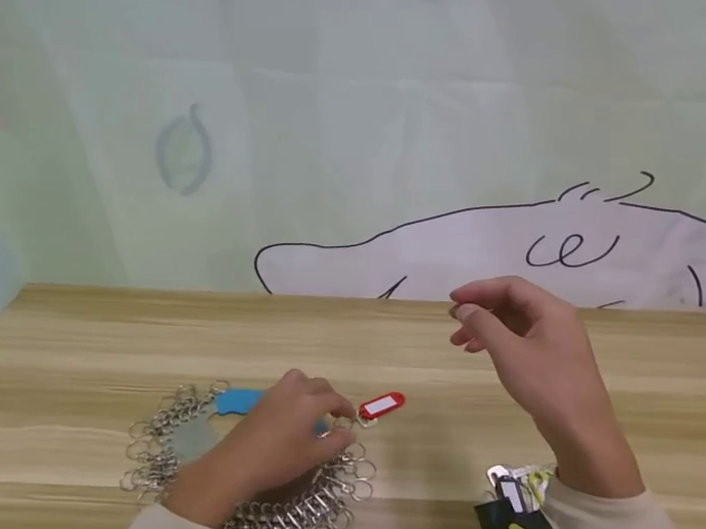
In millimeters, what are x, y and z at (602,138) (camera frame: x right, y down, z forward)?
(273, -154, 558)

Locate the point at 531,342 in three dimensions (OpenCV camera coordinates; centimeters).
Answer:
(11.4, 5.5, 32.3)

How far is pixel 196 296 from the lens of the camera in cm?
68.3

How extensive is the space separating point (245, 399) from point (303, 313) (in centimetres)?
15.6

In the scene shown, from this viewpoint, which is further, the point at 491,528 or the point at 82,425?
the point at 82,425

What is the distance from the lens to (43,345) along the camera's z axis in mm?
591

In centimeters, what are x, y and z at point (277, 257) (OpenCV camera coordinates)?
(-10.0, -1.1, 65.7)

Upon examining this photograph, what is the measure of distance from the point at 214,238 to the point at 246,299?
0.107 meters

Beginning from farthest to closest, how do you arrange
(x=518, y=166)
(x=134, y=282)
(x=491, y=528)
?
(x=134, y=282), (x=518, y=166), (x=491, y=528)

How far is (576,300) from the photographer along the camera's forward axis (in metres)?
0.705

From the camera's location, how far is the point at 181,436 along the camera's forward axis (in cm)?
50.5

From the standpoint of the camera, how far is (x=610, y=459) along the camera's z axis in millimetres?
294

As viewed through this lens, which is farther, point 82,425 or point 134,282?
point 134,282

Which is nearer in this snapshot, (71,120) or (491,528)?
(491,528)

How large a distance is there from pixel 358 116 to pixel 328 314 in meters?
0.282

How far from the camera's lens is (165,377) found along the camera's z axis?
22.15 inches

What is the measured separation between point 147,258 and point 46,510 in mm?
330

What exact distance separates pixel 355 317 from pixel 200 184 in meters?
0.270

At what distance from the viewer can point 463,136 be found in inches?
21.55

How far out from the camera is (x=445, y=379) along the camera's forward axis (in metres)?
0.586

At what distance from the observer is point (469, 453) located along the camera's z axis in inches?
20.25

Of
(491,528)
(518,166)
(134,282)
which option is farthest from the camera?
(134,282)

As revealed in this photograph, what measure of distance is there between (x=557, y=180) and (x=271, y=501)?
48.7cm
